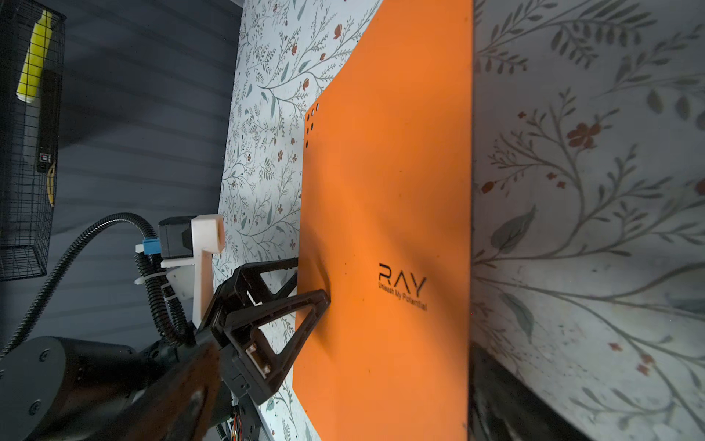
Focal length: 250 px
The surface at (463, 171) and the surface at (311, 394) sit about 224 millimetres from each other.
Between the surface at (559, 101) and the surface at (311, 394), the one that comes first in depth is the surface at (559, 101).
Relative to the camera, the surface at (523, 355) sits at a depth of 144 millimetres.
